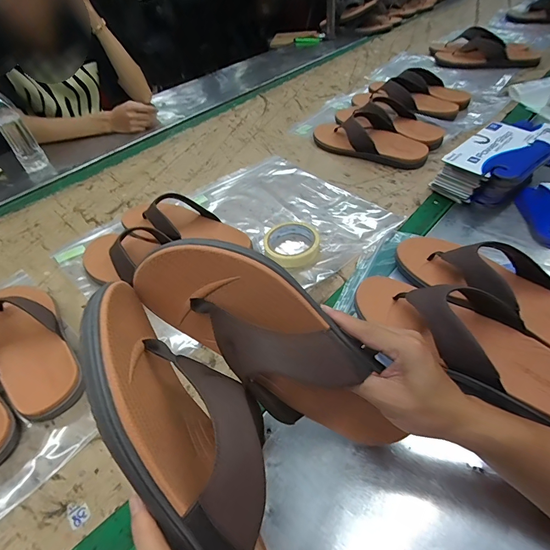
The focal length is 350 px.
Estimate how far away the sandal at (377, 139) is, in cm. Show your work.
Edges: (318, 125), (429, 151)
Real span ≈ 26.4 cm
Span in pixels = √((429 - 318)² + (151 - 125)²) = 114 px
Distance from the camera = focal length · real span / span in pixels = 350 · 26.4 / 114 = 81.1 cm
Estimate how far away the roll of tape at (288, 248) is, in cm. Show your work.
Edges: (263, 245), (319, 245)
Real span ≈ 9.8 cm
Span in pixels = 319 - 263 = 56 px
Distance from the camera = focal length · real span / span in pixels = 350 · 9.8 / 56 = 61.3 cm
